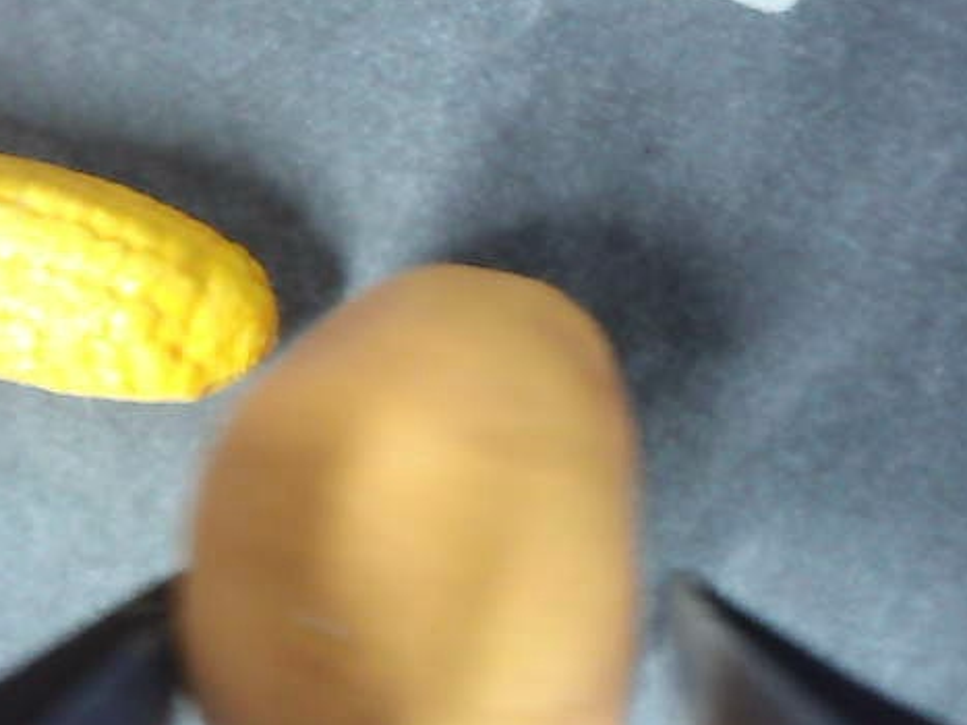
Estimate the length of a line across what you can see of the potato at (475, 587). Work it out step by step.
Actual size: about 5.5 cm
Opposite edges: (180, 592), (636, 585)
Apparent size = sqrt((636 - 180)^2 + (592 - 585)^2) = 456 px
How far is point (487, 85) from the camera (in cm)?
15.1
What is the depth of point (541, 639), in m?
0.102
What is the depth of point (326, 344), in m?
0.113
